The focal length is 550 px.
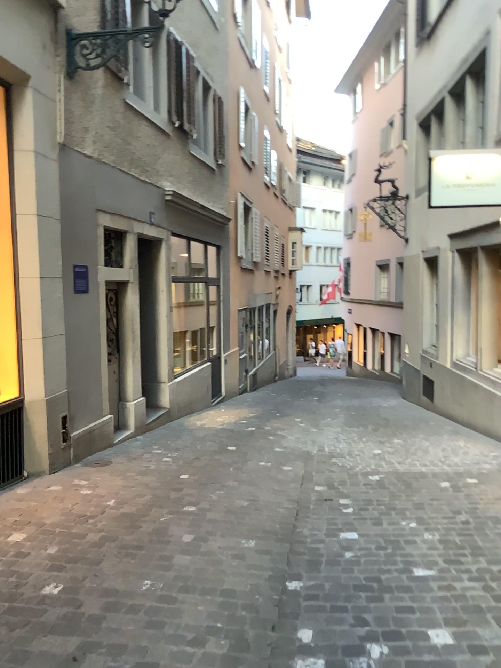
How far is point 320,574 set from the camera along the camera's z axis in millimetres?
2994

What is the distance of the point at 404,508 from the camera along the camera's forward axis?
400 centimetres

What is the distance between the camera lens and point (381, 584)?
2.86m

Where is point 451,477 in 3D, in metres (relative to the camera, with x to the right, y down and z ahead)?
(1.74, 1.30, 4.76)

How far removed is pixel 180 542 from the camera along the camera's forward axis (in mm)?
3342

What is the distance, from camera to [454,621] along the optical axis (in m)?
2.50

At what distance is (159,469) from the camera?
16.2ft

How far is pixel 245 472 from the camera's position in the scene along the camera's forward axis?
498 cm

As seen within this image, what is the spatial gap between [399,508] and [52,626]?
2.51 meters

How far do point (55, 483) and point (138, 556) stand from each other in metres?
1.66

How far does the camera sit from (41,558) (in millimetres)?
3080

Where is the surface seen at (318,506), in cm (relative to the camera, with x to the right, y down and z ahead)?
(51, 133, 411)

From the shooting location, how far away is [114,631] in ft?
7.82

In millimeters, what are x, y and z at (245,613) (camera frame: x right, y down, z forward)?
(-19, 1333, 2572)
